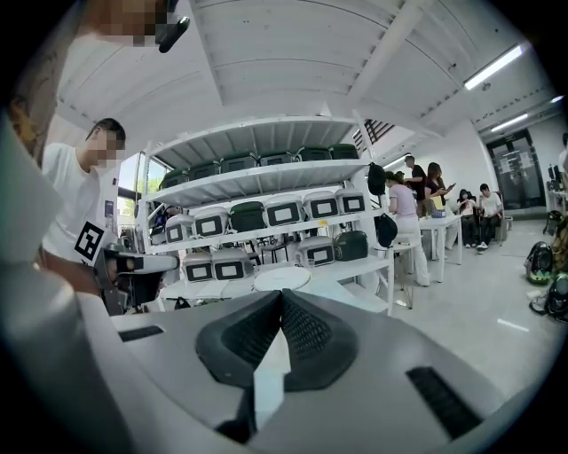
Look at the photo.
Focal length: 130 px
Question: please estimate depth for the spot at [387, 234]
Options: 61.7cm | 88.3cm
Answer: 88.3cm

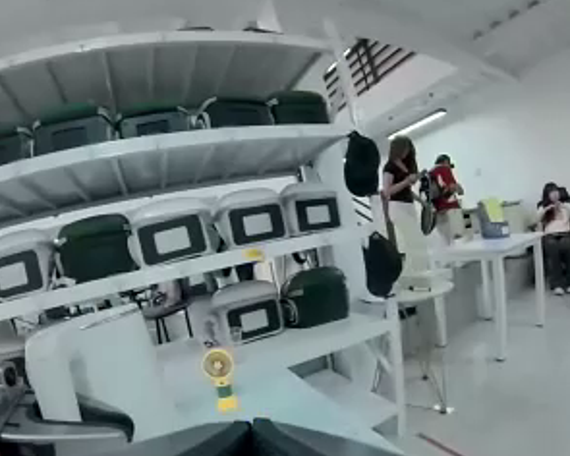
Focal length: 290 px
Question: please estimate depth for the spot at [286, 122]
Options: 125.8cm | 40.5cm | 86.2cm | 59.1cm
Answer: 125.8cm

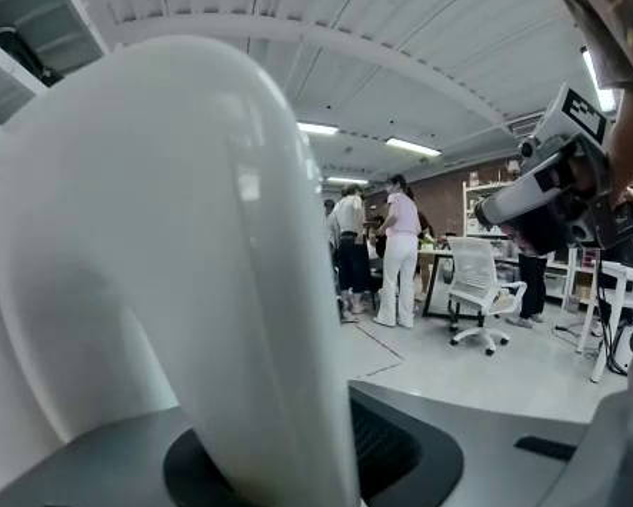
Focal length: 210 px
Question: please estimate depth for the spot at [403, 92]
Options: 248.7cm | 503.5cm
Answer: 248.7cm

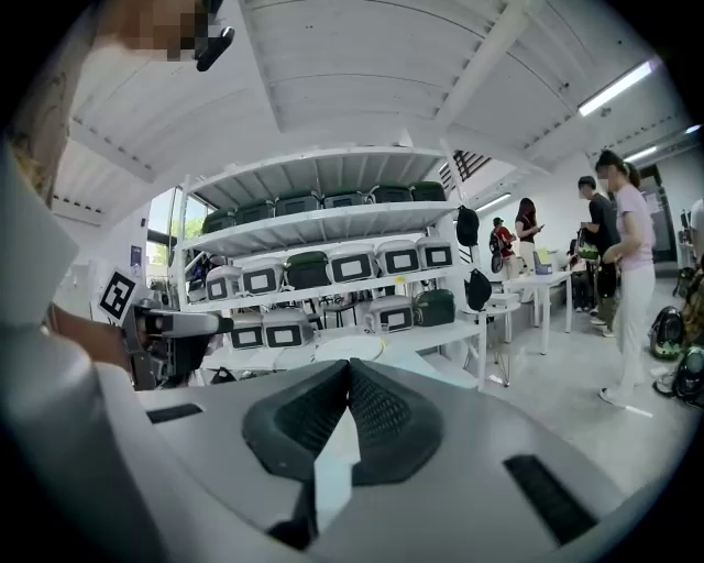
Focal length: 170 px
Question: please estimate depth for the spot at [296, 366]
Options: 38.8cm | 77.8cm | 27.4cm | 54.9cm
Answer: 77.8cm

